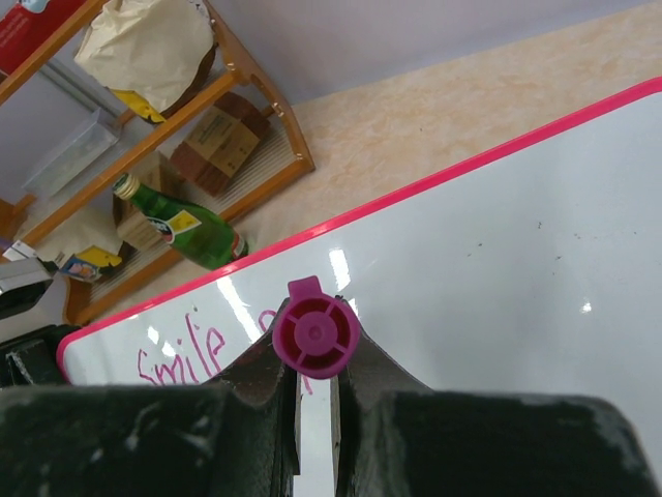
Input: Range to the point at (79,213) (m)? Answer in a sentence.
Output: The point at (79,213) sits about 0.628 metres away.
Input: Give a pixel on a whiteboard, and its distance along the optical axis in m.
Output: (497,259), 0.192 metres
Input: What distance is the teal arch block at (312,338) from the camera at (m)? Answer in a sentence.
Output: I can't answer that: there isn't a teal arch block in the photo.
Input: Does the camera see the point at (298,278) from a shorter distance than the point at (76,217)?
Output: Yes
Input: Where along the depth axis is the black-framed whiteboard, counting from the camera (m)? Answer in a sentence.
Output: No black-framed whiteboard in view, so I can't say.
